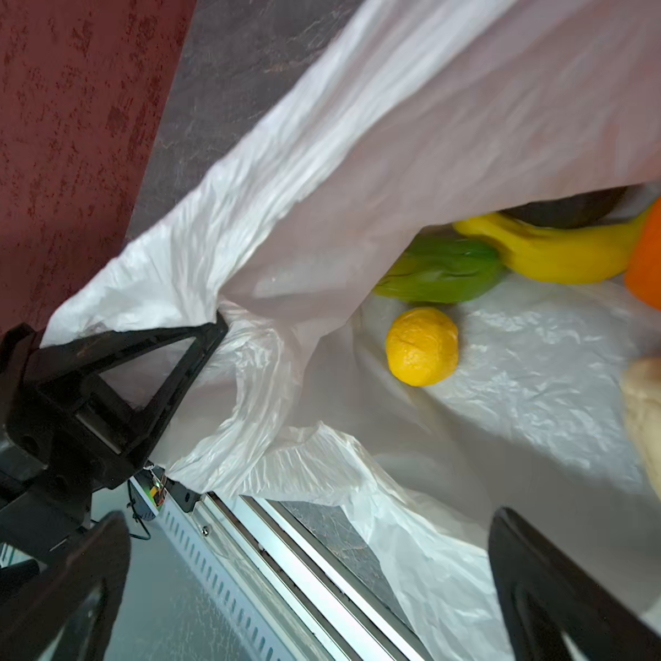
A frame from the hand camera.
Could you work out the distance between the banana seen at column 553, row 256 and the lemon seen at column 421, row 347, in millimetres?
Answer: 97 mm.
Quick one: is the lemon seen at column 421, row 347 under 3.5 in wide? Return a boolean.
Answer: True
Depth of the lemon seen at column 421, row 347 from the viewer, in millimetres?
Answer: 262 mm.
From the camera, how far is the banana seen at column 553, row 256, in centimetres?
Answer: 23.5 cm.
